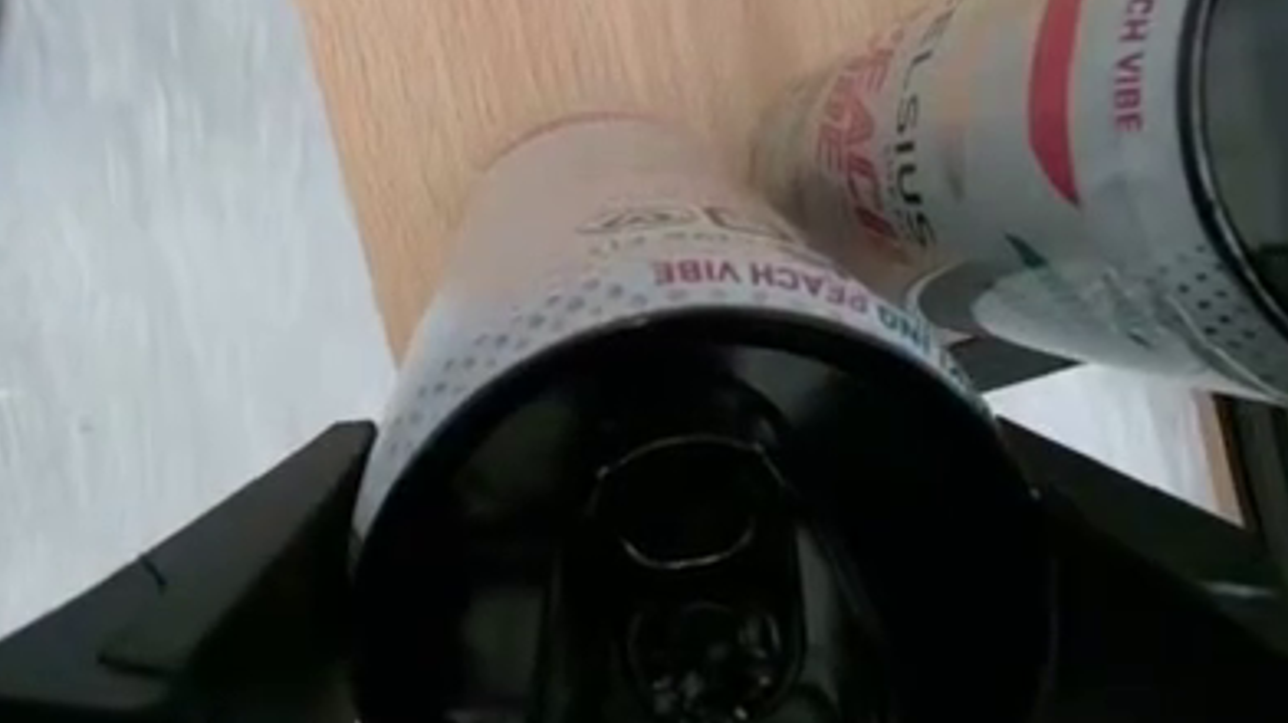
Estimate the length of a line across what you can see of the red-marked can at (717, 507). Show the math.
Physical span ≈ 5.3 cm
Opposite edges: (359, 507), (1033, 507)
Apparent span = 1033 − 359 = 674 px
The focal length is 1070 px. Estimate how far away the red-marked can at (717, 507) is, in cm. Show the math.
Distance = focal length × physical span / apparent span = 1070 × 5.3 / 674 = 8.4 cm
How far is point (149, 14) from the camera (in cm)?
36.9
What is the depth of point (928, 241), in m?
0.143
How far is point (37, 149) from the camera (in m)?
0.371
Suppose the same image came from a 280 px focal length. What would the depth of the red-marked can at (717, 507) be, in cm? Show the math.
Distance = focal length × physical span / apparent span = 280 × 5.3 / 674 = 2.2 cm
